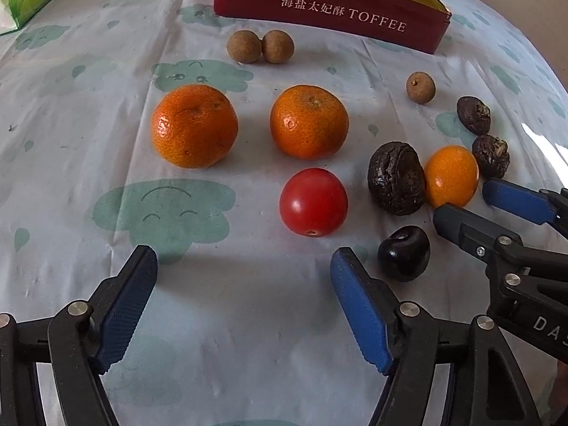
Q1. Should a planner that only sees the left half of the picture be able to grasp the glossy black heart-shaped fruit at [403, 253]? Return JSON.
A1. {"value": "no"}

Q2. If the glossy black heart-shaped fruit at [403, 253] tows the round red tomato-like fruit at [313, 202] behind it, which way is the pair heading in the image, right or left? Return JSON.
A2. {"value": "right"}

